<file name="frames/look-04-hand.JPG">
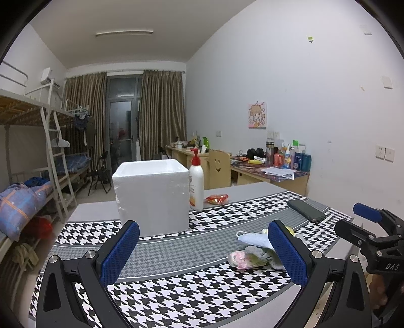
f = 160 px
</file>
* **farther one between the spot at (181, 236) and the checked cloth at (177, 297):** The spot at (181, 236)
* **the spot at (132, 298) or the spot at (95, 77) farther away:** The spot at (95, 77)
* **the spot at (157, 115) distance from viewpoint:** 11.7 feet
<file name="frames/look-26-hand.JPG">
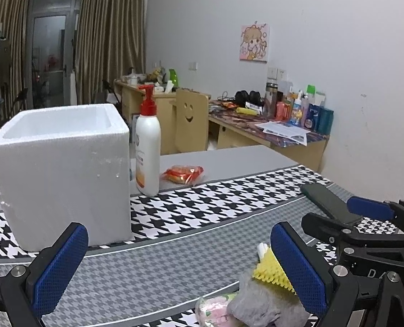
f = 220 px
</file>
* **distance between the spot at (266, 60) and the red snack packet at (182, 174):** 4.5 feet
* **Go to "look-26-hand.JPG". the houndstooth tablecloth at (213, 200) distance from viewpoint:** 1.4 feet
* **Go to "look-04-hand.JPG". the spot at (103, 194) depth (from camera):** 7.9 feet
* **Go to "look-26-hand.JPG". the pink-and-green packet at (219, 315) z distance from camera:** 0.6 feet
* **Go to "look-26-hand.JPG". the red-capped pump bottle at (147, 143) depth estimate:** 1.2 feet
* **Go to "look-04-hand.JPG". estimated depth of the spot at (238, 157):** 5.3 feet
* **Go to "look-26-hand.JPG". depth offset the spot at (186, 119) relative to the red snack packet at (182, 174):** 2.9 feet
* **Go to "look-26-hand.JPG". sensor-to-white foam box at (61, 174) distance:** 0.7 feet
